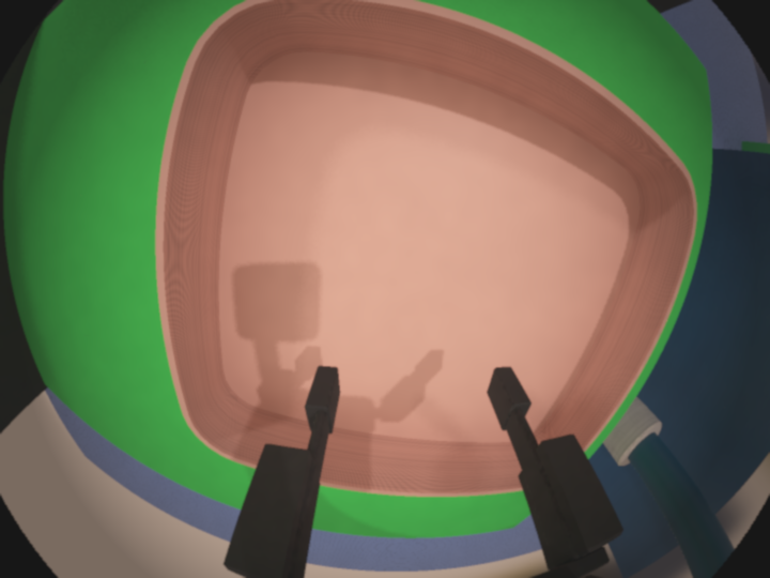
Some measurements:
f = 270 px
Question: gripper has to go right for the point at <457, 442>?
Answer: Yes.

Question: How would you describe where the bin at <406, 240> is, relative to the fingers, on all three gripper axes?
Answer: Left by 0.2 cm, then up by 4.8 cm, then forward by 5.4 cm.

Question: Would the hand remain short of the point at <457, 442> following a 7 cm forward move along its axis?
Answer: No.

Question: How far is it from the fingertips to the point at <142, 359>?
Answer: Approx. 24.6 cm.

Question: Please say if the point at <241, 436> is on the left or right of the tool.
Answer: Left.

